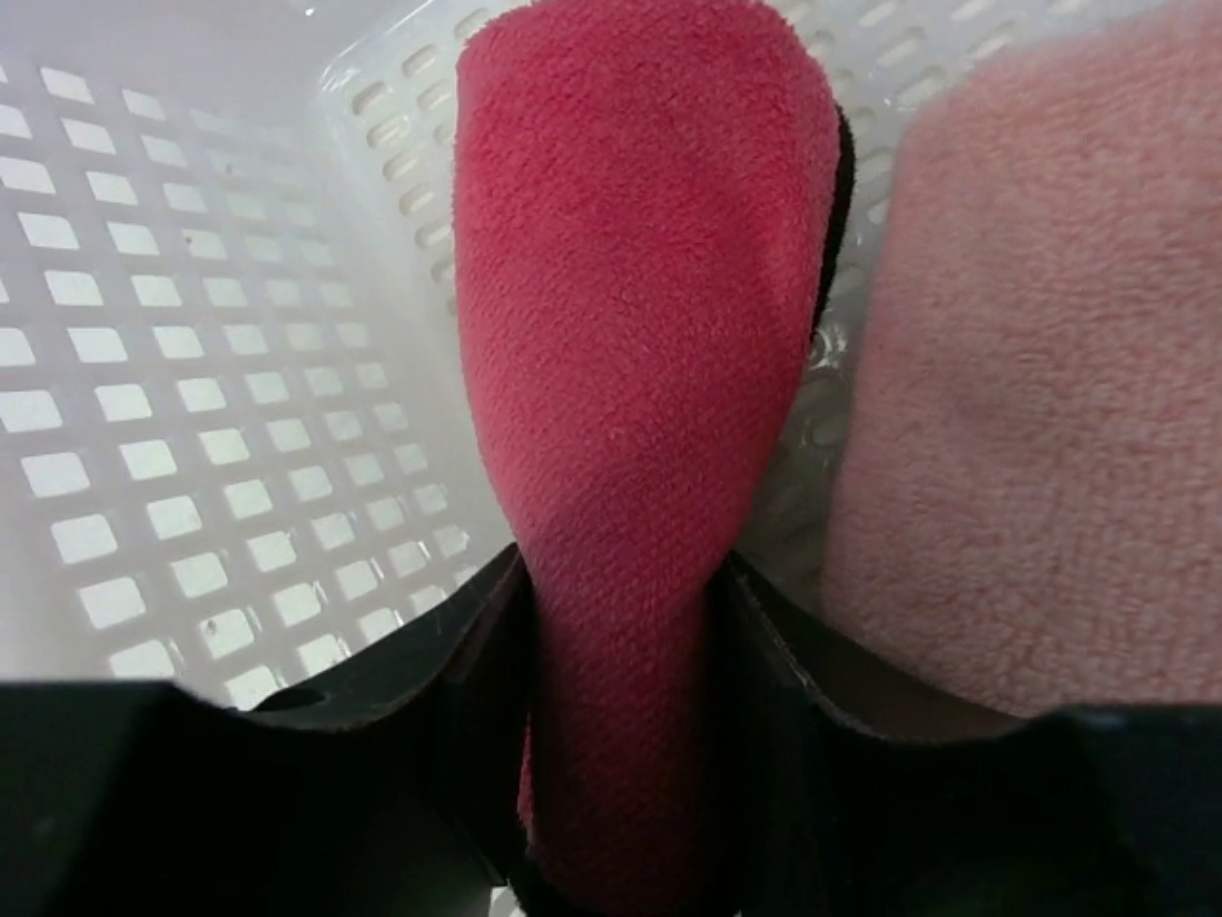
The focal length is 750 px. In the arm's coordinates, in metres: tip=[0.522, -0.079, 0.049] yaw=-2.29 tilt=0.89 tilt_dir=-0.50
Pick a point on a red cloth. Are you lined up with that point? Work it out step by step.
Red cloth: at (652, 148)
Going straight down, the gripper lands at: (619, 560)
Gap right in the picture ≈ 0.015 m
Gap up in the picture ≈ 0.066 m
Picture right, in the arm's axes = (cos(yaw), sin(yaw)) = (cos(-2.29), sin(-2.29)) = (-0.659, -0.752)
Picture up, in the arm's axes = (-sin(yaw), cos(yaw)) = (0.752, -0.659)
Move = gap right · picture right + gap up · picture up = 0.015 · (-0.659, -0.752) + 0.066 · (0.752, -0.659) = (0.040, -0.055) m
Target = tip + move = (0.522, -0.079) + (0.040, -0.055) = (0.562, -0.134) m
Distance to move = √(0.040² + (-0.055)²) = 0.068 m
Lined up (within 0.02 m)? 0.068 ≥ 0.02, so no
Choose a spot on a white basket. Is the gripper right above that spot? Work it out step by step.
White basket: at (243, 482)
Going straight down, the gripper lands at: (619, 560)
Gap right in the picture ≈ -0.062 m
Gap up in the picture ≈ 0.016 m
Picture right, in the arm's axes = (cos(yaw), sin(yaw)) = (cos(-2.29), sin(-2.29)) = (-0.659, -0.752)
Picture up, in the arm's axes = (-sin(yaw), cos(yaw)) = (0.752, -0.659)
Move = gap right · picture right + gap up · picture up = -0.062 · (-0.659, -0.752) + 0.016 · (0.752, -0.659) = (0.053, 0.036) m
Target = tip + move = (0.522, -0.079) + (0.053, 0.036) = (0.575, -0.043) m
Distance to move = √(0.053² + 0.036²) = 0.064 m
Lined up (within 0.02 m)? 0.064 ≥ 0.02, so no
